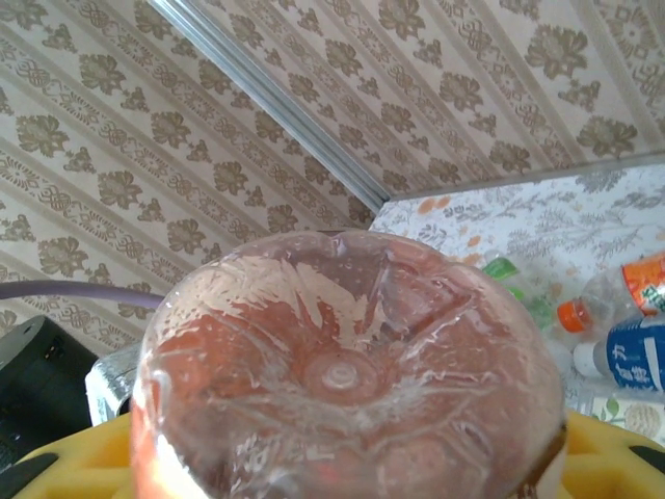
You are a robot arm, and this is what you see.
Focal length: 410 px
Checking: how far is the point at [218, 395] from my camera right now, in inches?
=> 2.2 inches
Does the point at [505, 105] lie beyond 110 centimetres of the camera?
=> no
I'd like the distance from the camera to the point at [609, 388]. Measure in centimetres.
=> 31.1 centimetres
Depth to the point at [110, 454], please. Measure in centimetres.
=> 6.1 centimetres
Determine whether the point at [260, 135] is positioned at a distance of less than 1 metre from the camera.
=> yes
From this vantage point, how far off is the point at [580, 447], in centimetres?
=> 6.2 centimetres
